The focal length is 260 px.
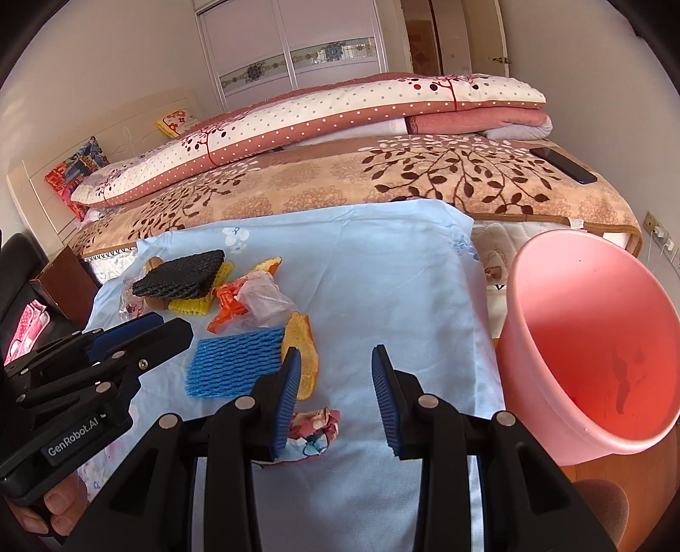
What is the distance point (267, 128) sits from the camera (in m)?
0.514

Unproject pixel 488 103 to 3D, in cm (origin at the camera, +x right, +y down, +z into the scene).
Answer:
(32.1, -39.5, 38.5)

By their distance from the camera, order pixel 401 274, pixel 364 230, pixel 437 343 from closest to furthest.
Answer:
pixel 437 343 < pixel 401 274 < pixel 364 230

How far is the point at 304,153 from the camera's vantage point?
19.99 inches

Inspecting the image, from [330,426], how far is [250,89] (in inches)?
116.05

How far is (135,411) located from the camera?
0.170 meters

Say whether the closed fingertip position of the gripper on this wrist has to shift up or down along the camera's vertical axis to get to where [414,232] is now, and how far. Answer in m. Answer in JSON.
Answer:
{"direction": "up", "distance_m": 0.096}

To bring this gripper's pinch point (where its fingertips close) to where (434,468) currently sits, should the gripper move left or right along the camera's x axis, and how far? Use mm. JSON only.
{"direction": "right", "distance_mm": 23}

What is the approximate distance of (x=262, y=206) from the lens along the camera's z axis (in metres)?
0.405

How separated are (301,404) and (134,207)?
2.855ft

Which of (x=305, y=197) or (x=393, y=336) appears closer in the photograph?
(x=393, y=336)

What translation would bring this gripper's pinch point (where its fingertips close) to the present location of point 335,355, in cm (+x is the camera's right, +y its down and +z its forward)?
(-0.2, 1.3, 6.2)

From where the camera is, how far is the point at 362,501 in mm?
111

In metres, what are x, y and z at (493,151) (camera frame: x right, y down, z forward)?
(0.300, -0.264, 0.388)

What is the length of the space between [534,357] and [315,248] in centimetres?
23.7

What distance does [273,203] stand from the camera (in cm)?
40.1

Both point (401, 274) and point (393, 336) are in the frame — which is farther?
point (401, 274)

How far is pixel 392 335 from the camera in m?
0.194

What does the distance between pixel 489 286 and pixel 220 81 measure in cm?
305.6

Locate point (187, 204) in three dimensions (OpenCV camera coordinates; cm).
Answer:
(-32.6, -18.3, 48.1)

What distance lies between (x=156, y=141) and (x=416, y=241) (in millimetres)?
2002

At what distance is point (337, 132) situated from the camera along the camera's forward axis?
52.0cm

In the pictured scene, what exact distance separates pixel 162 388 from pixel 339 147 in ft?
1.694

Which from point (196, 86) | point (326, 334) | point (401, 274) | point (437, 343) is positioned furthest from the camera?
point (196, 86)

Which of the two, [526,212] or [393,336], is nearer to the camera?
[393,336]

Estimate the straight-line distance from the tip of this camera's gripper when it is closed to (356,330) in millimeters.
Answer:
76

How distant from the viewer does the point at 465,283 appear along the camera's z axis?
0.206 metres
